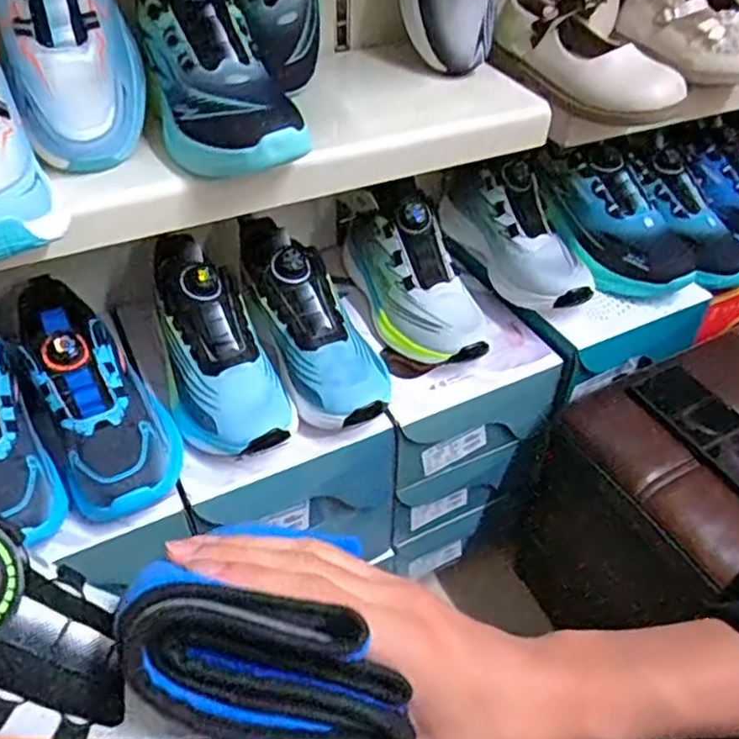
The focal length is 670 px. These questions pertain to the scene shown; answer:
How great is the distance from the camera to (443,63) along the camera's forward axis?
2.175 ft

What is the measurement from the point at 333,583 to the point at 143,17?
1.490 feet

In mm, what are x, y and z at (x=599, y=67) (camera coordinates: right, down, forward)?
(228, -300, 661)

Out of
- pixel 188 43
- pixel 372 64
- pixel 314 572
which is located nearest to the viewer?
pixel 314 572

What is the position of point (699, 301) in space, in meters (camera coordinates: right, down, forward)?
(0.381, -0.078, 0.771)

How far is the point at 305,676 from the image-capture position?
0.776 ft

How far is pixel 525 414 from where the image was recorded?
2.477 feet

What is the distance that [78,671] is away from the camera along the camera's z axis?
0.23 m

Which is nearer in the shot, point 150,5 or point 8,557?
point 8,557

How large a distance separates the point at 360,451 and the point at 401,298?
197 mm

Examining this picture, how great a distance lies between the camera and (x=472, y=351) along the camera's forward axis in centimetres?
69.1

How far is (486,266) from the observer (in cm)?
80.6

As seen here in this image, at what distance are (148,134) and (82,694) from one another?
1.468ft

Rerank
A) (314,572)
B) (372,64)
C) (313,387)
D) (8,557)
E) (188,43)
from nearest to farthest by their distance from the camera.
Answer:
(8,557) → (314,572) → (188,43) → (313,387) → (372,64)

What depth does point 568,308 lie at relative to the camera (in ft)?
2.38

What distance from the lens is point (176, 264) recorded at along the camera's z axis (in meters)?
0.63

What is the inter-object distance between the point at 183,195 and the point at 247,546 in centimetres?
32.6

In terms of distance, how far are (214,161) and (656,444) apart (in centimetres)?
51.5

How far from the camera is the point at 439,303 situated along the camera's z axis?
69.1 centimetres

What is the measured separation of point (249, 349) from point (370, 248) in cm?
20.7

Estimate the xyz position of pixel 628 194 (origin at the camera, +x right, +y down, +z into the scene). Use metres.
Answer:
(0.299, -0.202, 0.771)

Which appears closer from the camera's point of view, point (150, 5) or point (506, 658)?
point (506, 658)

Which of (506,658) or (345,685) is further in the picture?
(506,658)
